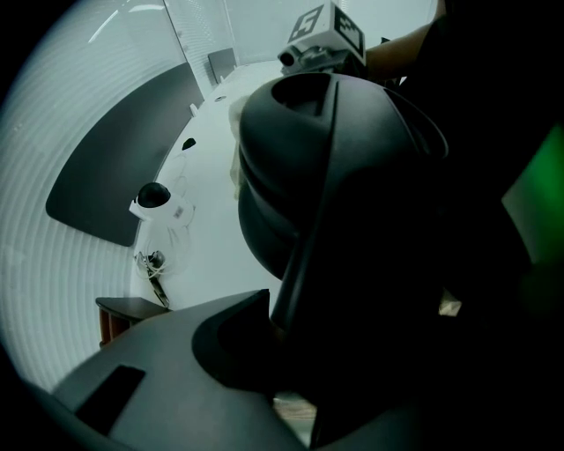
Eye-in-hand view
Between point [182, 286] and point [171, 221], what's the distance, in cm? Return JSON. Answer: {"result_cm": 13.5}
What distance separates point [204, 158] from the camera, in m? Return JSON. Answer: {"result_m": 0.338}
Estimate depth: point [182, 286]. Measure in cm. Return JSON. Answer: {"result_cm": 21.9}
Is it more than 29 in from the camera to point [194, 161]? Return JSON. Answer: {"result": false}
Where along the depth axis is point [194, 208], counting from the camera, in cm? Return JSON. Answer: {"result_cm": 27.8}
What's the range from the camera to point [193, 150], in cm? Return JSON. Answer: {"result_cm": 35.9}
